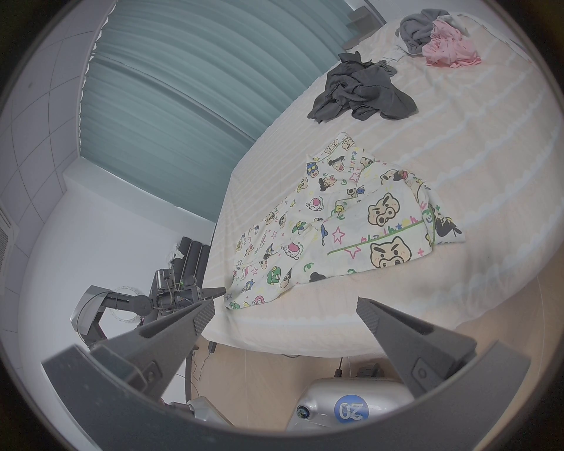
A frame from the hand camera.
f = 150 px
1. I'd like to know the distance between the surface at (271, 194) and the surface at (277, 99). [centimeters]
125.7 cm.
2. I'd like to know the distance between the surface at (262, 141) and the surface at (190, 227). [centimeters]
190.3 cm.
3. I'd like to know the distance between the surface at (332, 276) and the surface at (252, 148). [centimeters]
133.0 cm.
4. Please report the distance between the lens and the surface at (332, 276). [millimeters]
237 mm.
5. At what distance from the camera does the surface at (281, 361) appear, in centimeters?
68.3 cm.
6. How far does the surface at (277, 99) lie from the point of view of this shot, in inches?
47.7 in.
